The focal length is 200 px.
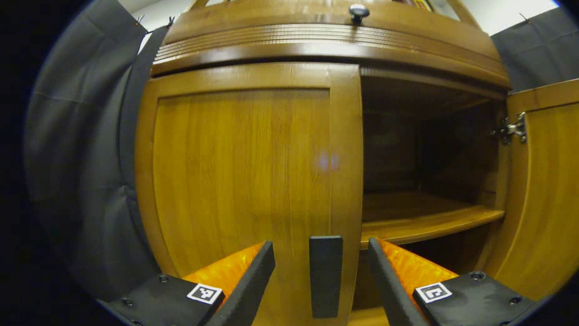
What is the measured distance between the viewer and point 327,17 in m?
0.185

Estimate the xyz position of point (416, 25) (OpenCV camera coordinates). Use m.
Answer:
(0.167, -0.216, 0.171)

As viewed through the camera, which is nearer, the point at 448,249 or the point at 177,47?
the point at 177,47

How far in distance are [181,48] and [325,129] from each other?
0.234 metres

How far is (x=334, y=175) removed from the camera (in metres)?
0.194

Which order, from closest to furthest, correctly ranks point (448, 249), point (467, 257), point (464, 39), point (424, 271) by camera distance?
point (424, 271) < point (464, 39) < point (467, 257) < point (448, 249)

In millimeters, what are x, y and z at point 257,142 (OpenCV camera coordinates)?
(-32, -22, 198)

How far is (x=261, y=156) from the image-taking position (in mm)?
199

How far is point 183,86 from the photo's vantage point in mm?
198

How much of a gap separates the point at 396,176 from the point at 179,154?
518 millimetres

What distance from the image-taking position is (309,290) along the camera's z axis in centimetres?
20.7

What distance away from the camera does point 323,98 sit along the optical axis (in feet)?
0.619

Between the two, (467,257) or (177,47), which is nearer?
(177,47)

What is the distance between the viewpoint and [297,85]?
0.189m

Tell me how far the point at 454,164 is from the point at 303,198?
36.2 centimetres

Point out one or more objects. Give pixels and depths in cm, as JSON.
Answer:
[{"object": "shelf", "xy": [426, 218], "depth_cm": 24.2}, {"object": "wooden shoe cabinet", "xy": [320, 43], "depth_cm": 18.5}, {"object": "drawer knob", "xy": [358, 12], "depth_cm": 16.5}]

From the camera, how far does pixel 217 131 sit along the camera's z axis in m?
0.200

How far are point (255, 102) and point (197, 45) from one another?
0.136 m
